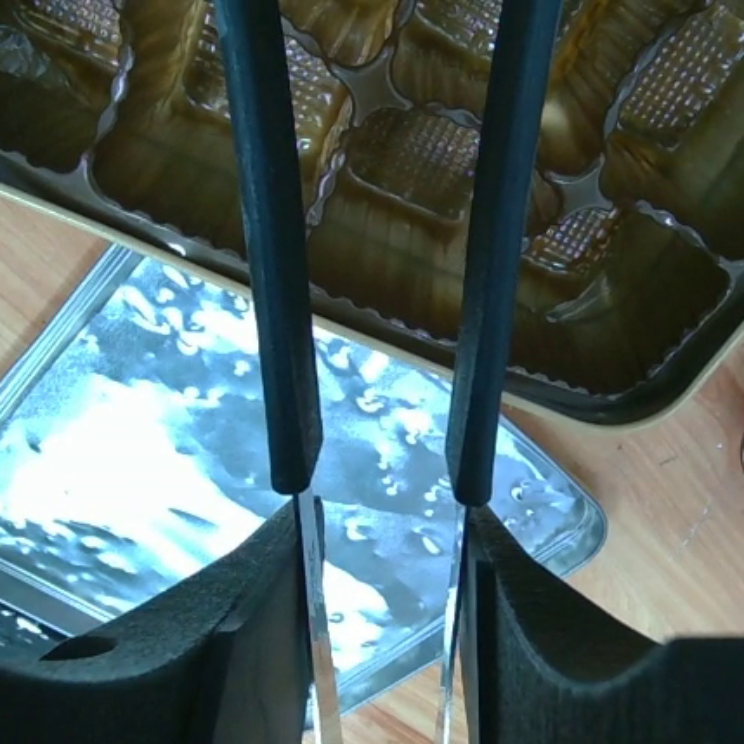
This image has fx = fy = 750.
Scanning the photo from its right edge to its left, does the centre come after or before the shiny silver tray at 96,489? before
Would a gripper starting at the left edge of the image have more or less risk of hitting the shiny silver tray at 96,489 than one at the right edge? more
